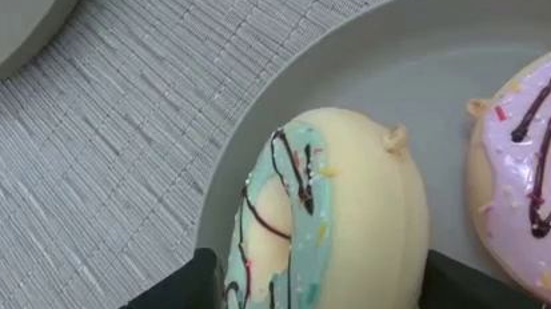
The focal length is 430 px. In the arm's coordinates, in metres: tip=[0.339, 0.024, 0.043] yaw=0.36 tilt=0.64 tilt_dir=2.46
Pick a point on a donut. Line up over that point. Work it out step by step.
Donut: at (328, 244)
Where the gripper would land: (320, 265)
Gap right in the image ≈ 0.007 m
Gap up in the image ≈ 0.004 m
Image right, in the arm's axes = (cos(yaw), sin(yaw)) = (cos(0.36), sin(0.36)) = (0.936, 0.352)
Image up, in the arm's axes = (-sin(yaw), cos(yaw)) = (-0.352, 0.936)
Move = gap right × image right + gap up × image up = 0.007 × (0.936, 0.352) + 0.004 × (-0.352, 0.936) = (0.005, 0.006) m
Goal = tip + move = (0.339, 0.024) + (0.005, 0.006) = (0.344, 0.030) m
Distance to move = √(0.005² + 0.006²) = 0.008 m
Lined up to begin with (within 0.02 m)? 0.008 < 0.02, so yes
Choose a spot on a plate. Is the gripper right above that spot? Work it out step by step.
Plate: at (430, 51)
Where the gripper would land: (320, 265)
Gap right in the image ≈ 0.029 m
Gap up in the image ≈ 0.078 m
Image right, in the arm's axes = (cos(yaw), sin(yaw)) = (cos(0.36), sin(0.36)) = (0.936, 0.352)
Image up, in the arm's axes = (-sin(yaw), cos(yaw)) = (-0.352, 0.936)
Move = gap right × image right + gap up × image up = 0.029 × (0.936, 0.352) + 0.078 × (-0.352, 0.936) = (0.000, 0.083) m
Goal = tip + move = (0.339, 0.024) + (0.000, 0.083) = (0.339, 0.107) m
Distance to move = √(0.000² + 0.083²) = 0.083 m
Lined up (within 0.02 m)? 0.083 ≥ 0.02, so no
